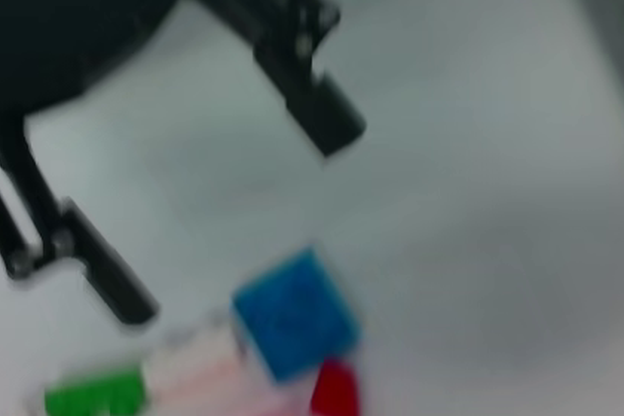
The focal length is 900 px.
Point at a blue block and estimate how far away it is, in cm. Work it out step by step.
Position in the image: (296, 314)
Endpoints: (269, 271), (322, 360)
Span in pixels = √((322 − 269)² + (360 − 271)²) = 104 px
Physical span ≈ 3.3 cm
Distance from the camera = focal length × physical span / span in pixels = 900 × 3.3 / 104 = 28.6 cm
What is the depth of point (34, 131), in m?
0.343
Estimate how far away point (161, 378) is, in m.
0.285
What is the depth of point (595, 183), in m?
0.302
